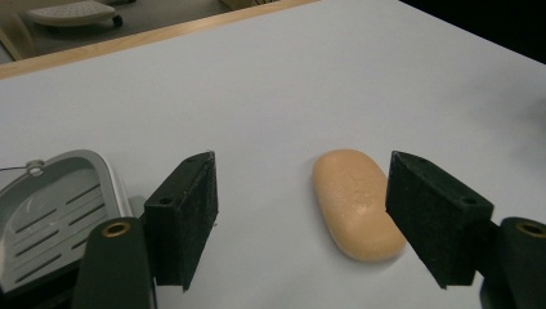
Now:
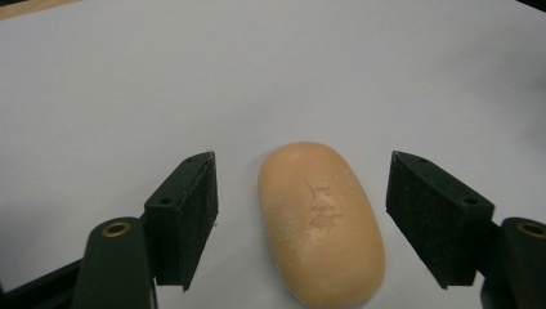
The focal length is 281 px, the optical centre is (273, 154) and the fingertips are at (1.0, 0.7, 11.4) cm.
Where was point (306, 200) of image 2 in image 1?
[351, 186]
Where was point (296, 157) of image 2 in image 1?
[341, 159]
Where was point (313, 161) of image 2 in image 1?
[353, 161]
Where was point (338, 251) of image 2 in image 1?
[375, 220]
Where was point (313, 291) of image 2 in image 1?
[358, 246]
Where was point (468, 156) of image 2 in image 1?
[472, 167]
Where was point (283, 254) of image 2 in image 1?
[337, 220]
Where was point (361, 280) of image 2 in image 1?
[391, 242]
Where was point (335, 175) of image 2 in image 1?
[370, 171]
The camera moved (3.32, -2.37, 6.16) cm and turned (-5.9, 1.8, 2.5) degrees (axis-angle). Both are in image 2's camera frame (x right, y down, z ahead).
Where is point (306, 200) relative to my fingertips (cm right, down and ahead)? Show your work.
In image 1: (351, 186)
Lens distortion: small
Without the rotation = (351, 186) rotated by (5.9, -1.8, -2.5) degrees = (342, 154)
Shift in y = 154 - 200 = -46 px
Pixels from centre = 154 - 154 = 0 px
Depth = (focal length · move down - pixels from centre · move ahead) / shift = (281 · (-2.37) - 0 · 6.16) / (-46) = (-665.97 - 0) / (-46) = -665.97 / (-46) = 14.5 cm
Right of the camera = (x - centre x) · depth / focal length = (306 - 273) · 14.5 / 281 = 1.7 cm
Down from the camera = (y - centre y) · depth / focal length = (200 - 154) · 14.5 / 281 = 2.4 cm
From the fingertips = (right, down, depth) - fingertips = (1.7, 2.4, 14.5) - (1.0, 0.7, 11.4) = (0.7, 1.7, 3.1) cm
Between the fingers? no
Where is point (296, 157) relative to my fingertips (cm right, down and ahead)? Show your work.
In image 1: (341, 159)
Lens distortion: small
Without the rotation = (341, 159) rotated by (5.9, -1.8, -2.5) degrees = (331, 127)
Shift in x = 331 - 296 = 35 px
Pixels from centre = 331 - 273 = 58 px
Depth = (focal length · move right - pixels from centre · move ahead) / shift = (281 · 3.32 - 58 · 6.16) / 35 = (932.92 - 357.28) / 35 = 575.64 / 35 = 16.4 cm
Right of the camera = (x - centre x) · depth / focal length = (296 - 273) · 16.4 / 281 = 1.3 cm
Down from the camera = (y - centre y) · depth / focal length = (157 - 154) · 16.4 / 281 = 0.2 cm
From the fingertips = (right, down, depth) - fingertips = (1.3, 0.2, 16.4) - (1.0, 0.7, 11.4) = (0.3, -0.5, 5.0) cm
Between the fingers? no
